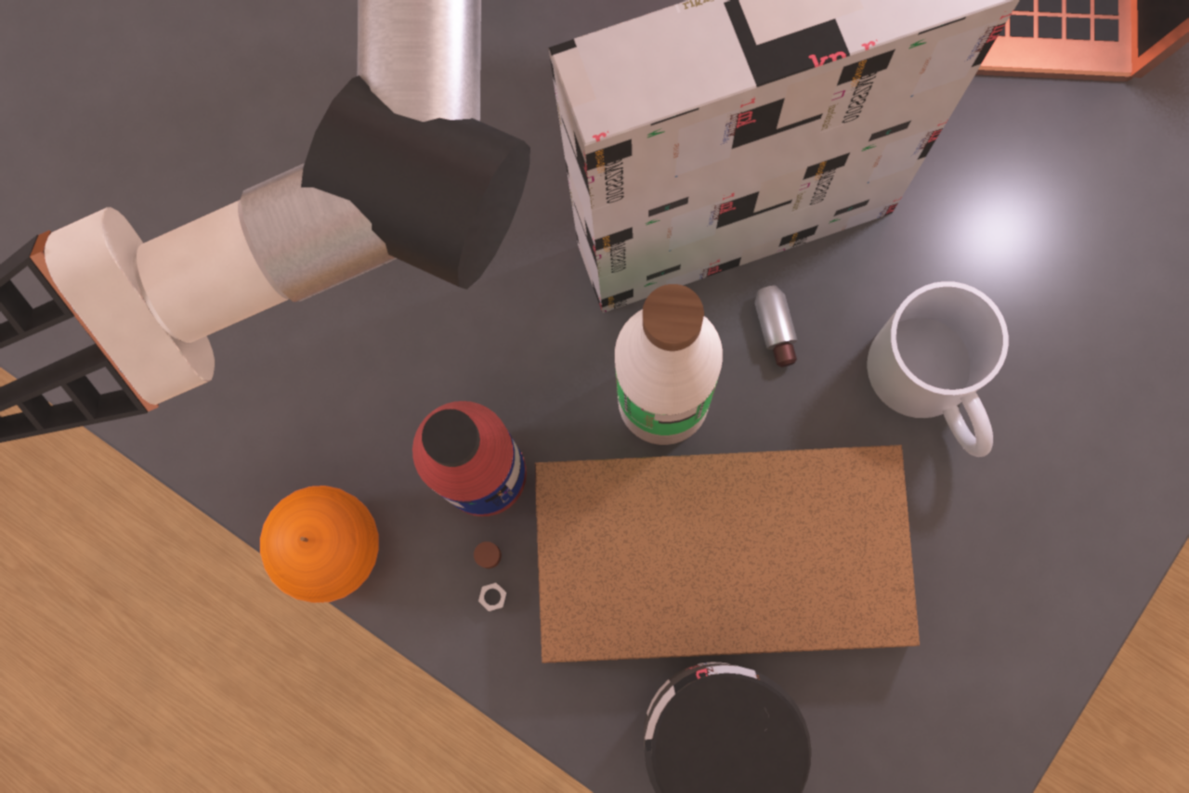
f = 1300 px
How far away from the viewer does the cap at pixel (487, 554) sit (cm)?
~82.9 cm
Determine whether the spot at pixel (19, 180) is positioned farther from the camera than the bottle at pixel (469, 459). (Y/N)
Y
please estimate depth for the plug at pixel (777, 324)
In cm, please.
~84.4 cm
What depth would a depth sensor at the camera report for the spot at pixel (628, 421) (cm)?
~82.7 cm
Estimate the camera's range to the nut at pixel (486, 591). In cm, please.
~83.0 cm
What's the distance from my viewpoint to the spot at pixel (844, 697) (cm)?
~81.9 cm
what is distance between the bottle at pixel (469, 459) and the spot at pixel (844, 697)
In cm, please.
~29.8 cm
